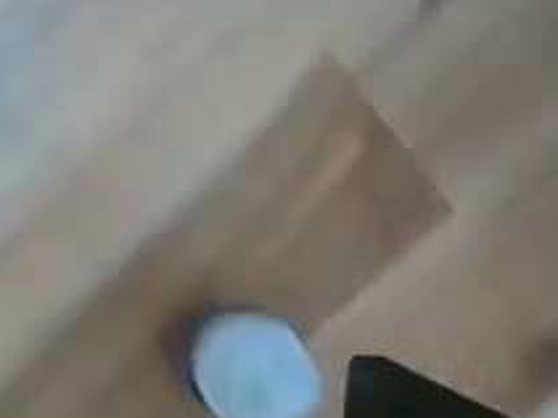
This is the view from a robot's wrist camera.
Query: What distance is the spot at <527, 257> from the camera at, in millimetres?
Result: 188 millimetres
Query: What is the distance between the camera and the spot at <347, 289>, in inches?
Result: 7.0 inches
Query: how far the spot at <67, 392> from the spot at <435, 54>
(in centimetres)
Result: 9.9 centimetres
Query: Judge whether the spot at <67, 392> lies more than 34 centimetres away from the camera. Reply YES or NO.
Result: NO
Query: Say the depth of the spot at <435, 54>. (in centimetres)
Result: 18.4 centimetres
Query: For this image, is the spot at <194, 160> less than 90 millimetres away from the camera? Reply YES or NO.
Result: NO
